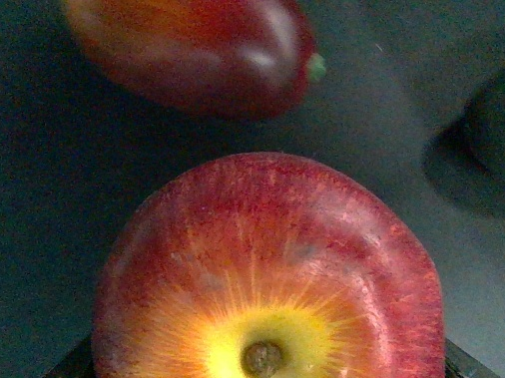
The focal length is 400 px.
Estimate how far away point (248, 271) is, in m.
0.07
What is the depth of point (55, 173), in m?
0.18
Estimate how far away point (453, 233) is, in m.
0.17
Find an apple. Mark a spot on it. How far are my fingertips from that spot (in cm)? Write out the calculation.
Where the fingertips would meet: pixel (262, 333), depth: about 10.0 cm
Apple: pixel (267, 336), depth: about 6.8 cm
Forward = object depth - fingertip depth = 6.8 - 10.0 = -3.2 cm
Right of the fingertips: about -0.2 cm
Down from the fingertips: about -0.7 cm
Distance = sqrt(forward^2 + right^2 + down^2) = sqrt((-3.2)^2 + (-0.2)^2 + (-0.7)^2) = 3.3 cm
